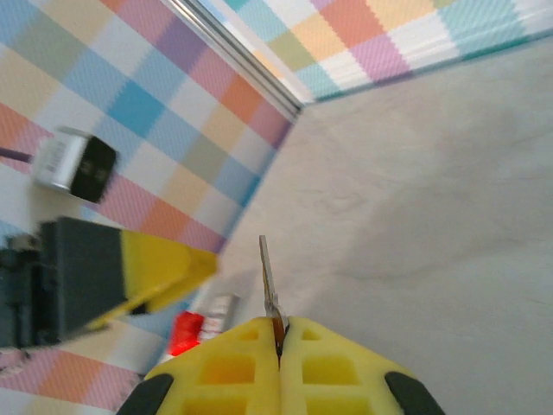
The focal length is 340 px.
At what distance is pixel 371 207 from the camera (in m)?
0.48

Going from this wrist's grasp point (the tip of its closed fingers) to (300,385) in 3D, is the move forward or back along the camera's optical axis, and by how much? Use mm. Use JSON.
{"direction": "back", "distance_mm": 31}

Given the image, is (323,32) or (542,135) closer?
(542,135)

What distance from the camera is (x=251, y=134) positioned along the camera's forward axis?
838 millimetres

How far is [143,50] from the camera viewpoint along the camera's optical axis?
0.69 meters

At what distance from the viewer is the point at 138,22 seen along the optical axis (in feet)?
2.23

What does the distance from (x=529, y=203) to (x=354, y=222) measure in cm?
21.0

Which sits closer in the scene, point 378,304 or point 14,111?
point 378,304

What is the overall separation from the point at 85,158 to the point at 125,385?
2.226ft

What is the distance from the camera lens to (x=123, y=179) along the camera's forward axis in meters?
0.69

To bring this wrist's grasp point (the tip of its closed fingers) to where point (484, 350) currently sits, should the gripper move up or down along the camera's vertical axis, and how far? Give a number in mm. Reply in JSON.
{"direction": "down", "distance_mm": 88}

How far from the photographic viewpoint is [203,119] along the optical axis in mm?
769

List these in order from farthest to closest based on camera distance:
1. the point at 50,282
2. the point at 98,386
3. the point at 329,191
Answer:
the point at 98,386 → the point at 329,191 → the point at 50,282

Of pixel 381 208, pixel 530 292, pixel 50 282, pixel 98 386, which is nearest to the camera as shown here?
pixel 50 282

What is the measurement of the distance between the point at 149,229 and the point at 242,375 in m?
0.70

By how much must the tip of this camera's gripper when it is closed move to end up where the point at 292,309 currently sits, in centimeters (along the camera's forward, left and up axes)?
(39.7, -2.7, -11.0)

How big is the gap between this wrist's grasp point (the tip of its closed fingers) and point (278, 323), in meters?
0.01

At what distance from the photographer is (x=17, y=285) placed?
0.17 meters

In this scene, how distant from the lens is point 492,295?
310 millimetres

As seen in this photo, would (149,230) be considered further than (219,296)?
Yes

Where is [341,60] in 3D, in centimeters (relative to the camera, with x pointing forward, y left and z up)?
(66.1, -13.6, 29.1)

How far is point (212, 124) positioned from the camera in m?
0.78

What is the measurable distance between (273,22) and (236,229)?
42.6cm

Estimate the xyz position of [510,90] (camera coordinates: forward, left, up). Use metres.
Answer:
(0.412, -0.292, 0.145)

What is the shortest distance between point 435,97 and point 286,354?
532 mm

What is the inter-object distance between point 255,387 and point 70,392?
79.7 cm

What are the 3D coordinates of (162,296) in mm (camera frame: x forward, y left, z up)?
(254, 82, -66)
